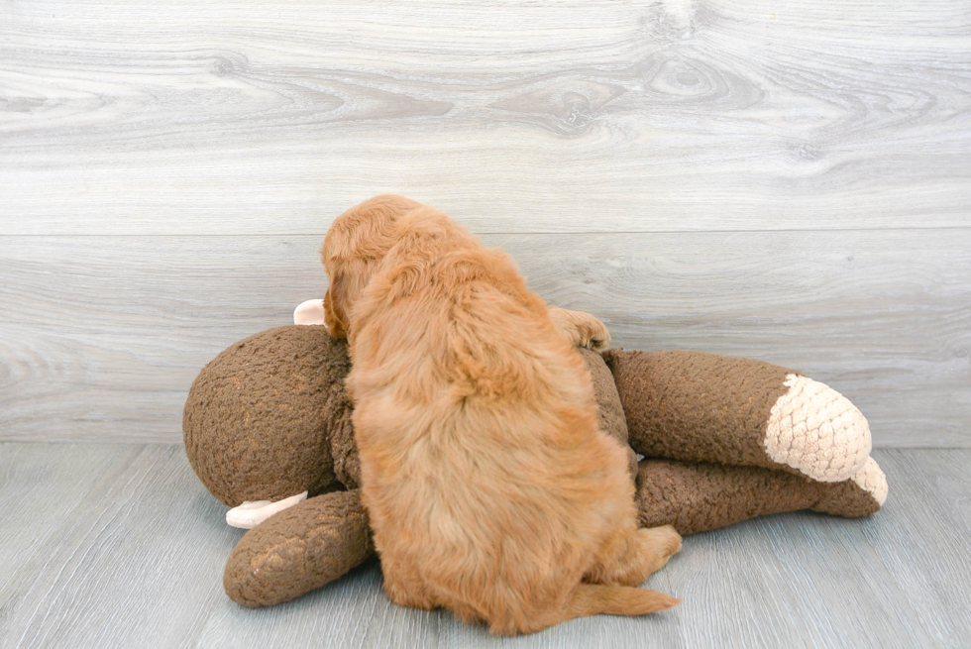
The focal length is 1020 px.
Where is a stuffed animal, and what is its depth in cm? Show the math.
Position in the image: (638, 394)
Edges: (192, 459), (866, 439)
Apparent span = √((866 - 192)² + (459 - 439)²) = 674 px
Real span ≈ 58.7 cm
Distance = focal length × real span / apparent span = 1020 × 58.7 / 674 = 88.8 cm
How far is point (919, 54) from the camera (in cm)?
96.0
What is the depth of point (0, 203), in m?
1.043
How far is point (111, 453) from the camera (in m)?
1.096
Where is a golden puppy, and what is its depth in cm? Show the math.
Position in the image: (482, 430)
Edges: (366, 201), (571, 617)
Apparent span = √((571 - 366)² + (617 - 201)²) = 464 px
Real span ≈ 35.2 cm
Distance = focal length × real span / apparent span = 1020 × 35.2 / 464 = 77.4 cm
